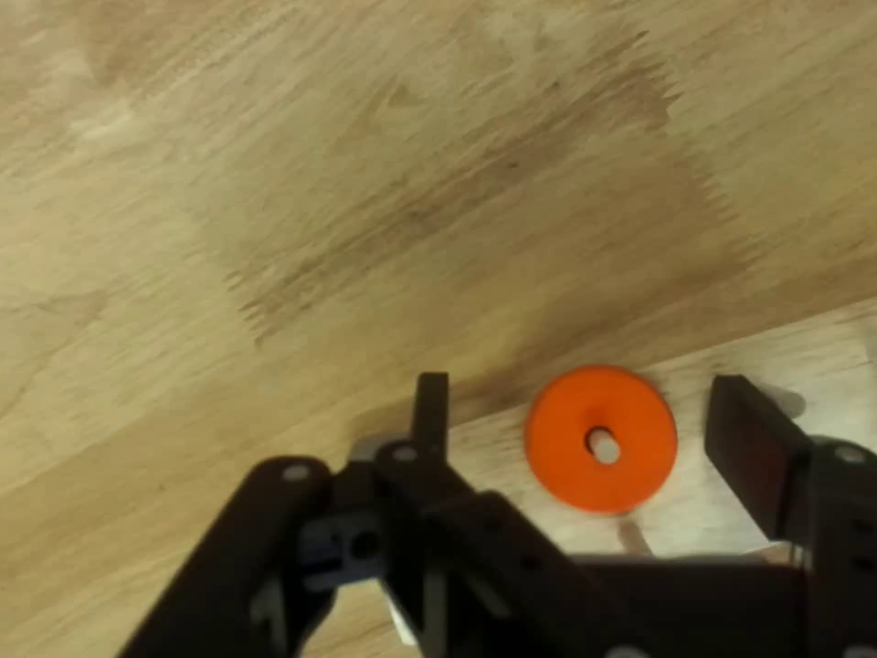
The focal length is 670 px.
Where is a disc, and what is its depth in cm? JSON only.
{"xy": [641, 438], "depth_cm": 17.9}
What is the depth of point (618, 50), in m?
0.18
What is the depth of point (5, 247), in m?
0.20
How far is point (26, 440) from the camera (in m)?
0.20
